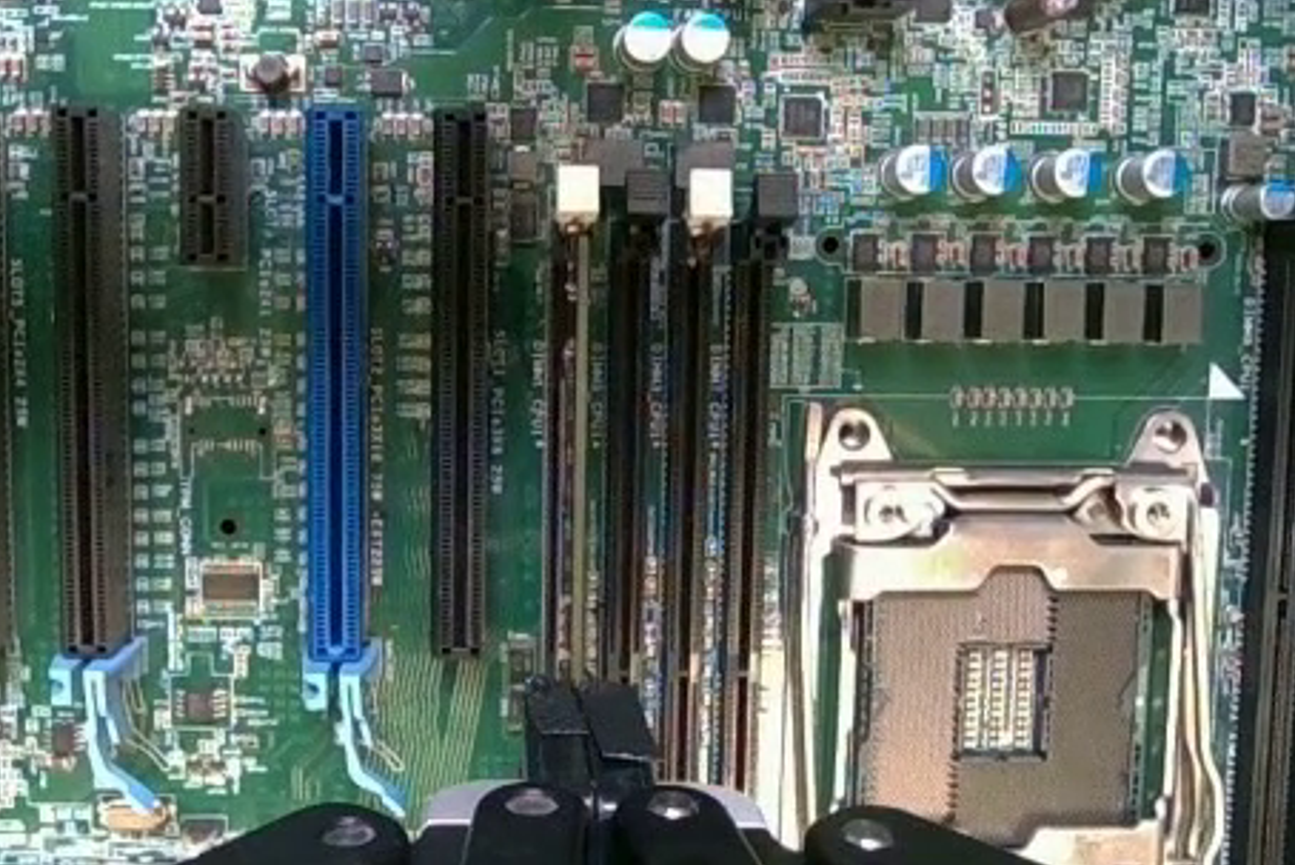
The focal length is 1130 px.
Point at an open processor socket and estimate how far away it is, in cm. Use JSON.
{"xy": [1002, 675], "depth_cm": 19.6}
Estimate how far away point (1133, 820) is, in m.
0.198
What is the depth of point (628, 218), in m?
0.176
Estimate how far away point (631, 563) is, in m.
0.194
